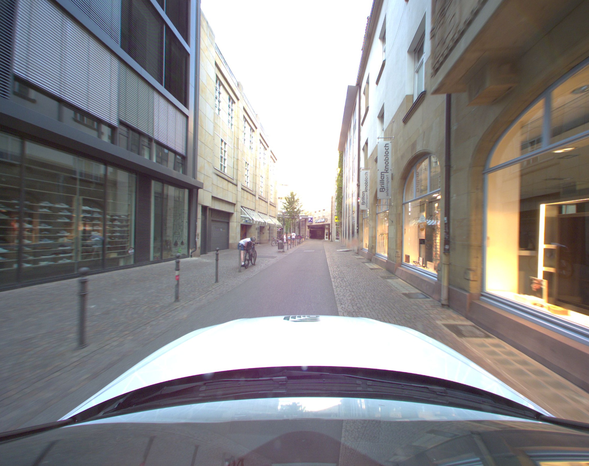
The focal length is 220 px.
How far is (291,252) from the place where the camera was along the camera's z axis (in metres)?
17.7

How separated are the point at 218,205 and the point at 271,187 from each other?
54.3 feet

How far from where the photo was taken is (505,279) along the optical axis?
3.87 m

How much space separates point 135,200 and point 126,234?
1377 mm

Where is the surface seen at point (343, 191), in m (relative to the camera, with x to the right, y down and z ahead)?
(5.75, -5.09, 28.47)

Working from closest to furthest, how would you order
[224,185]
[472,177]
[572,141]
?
[572,141] → [472,177] → [224,185]

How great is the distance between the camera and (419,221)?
6395 millimetres

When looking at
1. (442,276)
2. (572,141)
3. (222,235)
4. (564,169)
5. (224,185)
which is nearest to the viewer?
(572,141)

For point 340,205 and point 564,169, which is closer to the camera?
point 564,169

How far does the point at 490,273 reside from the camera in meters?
3.91

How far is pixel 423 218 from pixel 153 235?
35.8 feet

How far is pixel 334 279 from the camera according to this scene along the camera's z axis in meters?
7.05

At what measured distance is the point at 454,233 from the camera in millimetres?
4299

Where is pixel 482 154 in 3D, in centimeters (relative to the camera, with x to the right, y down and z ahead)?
(316, -130, 380)

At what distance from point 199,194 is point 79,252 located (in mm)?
6195

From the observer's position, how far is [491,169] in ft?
12.1

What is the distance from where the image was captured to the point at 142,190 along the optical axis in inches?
359

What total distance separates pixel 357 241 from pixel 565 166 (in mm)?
11350

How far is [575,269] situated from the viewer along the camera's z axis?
10.1 ft

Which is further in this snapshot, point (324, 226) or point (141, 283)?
point (324, 226)

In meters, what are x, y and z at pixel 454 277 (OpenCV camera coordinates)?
(3.00, 0.86, 4.25)

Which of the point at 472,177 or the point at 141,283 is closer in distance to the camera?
the point at 472,177

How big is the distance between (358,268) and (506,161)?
21.0 feet
